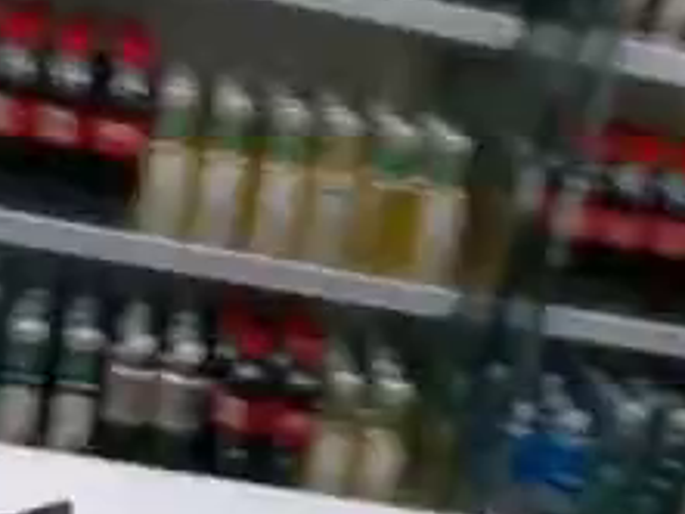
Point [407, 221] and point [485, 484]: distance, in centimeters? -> It comes to 36.5 centimeters.
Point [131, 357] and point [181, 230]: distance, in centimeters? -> It comes to 18.2 centimeters.
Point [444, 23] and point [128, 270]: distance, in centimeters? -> It comes to 58.1 centimeters.
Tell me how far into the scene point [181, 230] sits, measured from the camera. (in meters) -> I'd say 1.312 meters.
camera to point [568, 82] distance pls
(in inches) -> The camera is 48.8 inches from point [568, 82].
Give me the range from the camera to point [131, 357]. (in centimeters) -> Around 133.0 centimeters.
